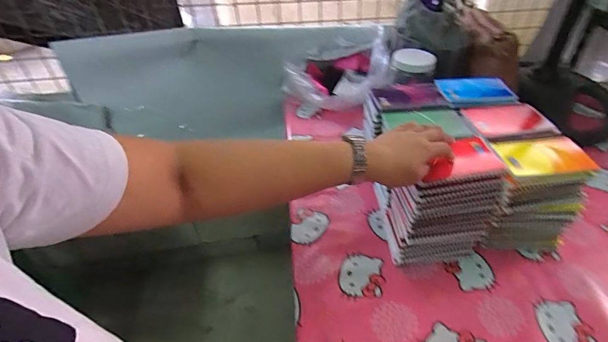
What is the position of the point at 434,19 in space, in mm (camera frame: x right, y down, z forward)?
(303, -345, 814)

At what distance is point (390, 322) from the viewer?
0.509 metres

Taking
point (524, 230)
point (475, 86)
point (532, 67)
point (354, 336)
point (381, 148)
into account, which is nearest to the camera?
point (381, 148)

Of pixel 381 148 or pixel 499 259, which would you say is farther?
pixel 499 259

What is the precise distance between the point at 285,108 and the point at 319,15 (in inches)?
10.73

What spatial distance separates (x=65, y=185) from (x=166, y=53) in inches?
31.91

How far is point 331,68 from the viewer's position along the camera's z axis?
102.9cm

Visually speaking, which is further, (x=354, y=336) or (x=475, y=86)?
(x=475, y=86)

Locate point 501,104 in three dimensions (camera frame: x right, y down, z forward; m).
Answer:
(0.361, -0.121, 0.628)

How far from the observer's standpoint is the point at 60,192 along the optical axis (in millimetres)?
286

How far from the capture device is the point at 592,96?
35.76 inches

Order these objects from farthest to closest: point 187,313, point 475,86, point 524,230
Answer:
point 187,313, point 475,86, point 524,230

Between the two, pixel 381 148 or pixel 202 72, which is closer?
pixel 381 148

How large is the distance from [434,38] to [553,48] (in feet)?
1.609

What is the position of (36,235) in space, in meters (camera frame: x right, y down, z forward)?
(-0.196, 0.049, 0.290)

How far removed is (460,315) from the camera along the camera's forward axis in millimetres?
508

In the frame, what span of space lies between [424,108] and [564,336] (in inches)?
16.15

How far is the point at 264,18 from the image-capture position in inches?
39.50

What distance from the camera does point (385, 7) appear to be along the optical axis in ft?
3.292

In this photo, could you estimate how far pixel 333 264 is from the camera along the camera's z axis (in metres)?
0.593

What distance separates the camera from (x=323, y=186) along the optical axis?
434 mm

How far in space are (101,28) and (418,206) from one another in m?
0.903

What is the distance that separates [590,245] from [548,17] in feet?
2.525
